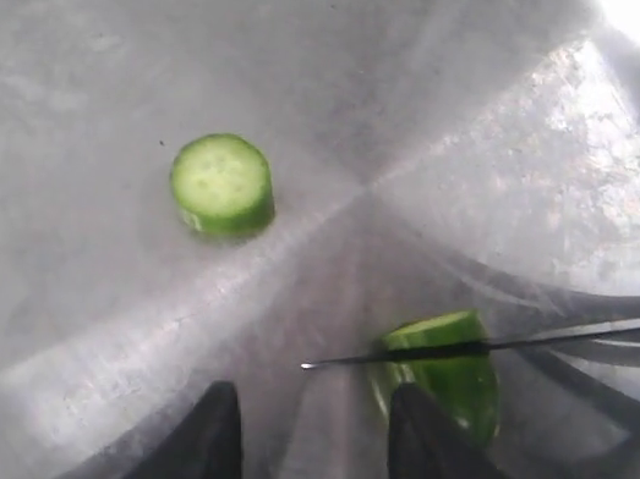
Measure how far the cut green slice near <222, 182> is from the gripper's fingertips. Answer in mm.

~65 mm.

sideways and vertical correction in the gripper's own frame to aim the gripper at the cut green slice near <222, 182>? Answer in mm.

Left 23 mm, up 39 mm.

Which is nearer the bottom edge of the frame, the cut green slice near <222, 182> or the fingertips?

The fingertips.

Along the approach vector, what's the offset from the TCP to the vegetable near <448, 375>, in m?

~0.022 m.

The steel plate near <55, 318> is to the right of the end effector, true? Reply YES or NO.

NO.

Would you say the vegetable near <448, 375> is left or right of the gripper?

Right.

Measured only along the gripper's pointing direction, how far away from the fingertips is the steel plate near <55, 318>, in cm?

~2.7 cm.

